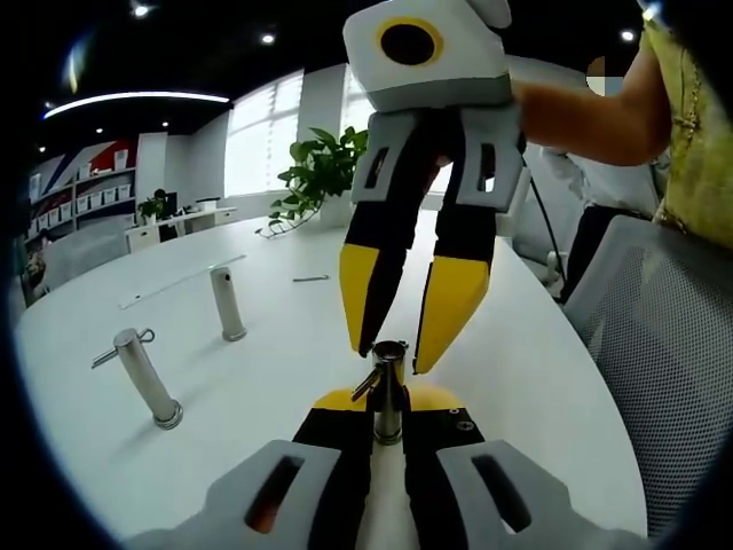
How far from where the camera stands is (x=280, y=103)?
248.5cm

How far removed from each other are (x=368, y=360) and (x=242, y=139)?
13.637ft

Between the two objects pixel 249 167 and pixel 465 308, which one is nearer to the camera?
pixel 465 308

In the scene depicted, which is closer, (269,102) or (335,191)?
(335,191)

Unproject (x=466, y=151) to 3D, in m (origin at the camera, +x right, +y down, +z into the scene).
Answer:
(0.035, -0.054, 0.089)

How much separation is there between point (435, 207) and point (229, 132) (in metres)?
3.676

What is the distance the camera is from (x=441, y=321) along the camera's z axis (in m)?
0.084

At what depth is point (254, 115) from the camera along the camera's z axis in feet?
8.750

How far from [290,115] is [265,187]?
1076 mm

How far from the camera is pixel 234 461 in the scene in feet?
0.270

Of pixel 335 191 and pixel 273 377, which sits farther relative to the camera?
pixel 335 191

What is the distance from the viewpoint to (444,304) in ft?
0.276

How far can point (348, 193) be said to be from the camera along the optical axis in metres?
0.723

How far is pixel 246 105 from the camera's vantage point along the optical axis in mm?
2671

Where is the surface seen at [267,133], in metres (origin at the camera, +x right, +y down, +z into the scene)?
(-1.662, -2.064, 2.681)

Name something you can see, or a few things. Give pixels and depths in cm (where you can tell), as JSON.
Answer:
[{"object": "thin cotter pin", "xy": [364, 386]}, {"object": "short metal pin", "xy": [389, 393], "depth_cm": 9.9}, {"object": "loose cotter pin", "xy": [310, 279], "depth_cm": 33.7}, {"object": "plain metal pin", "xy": [227, 300], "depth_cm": 17.6}]

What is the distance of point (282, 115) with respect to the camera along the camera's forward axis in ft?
8.282

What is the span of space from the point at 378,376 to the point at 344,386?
2.66 inches
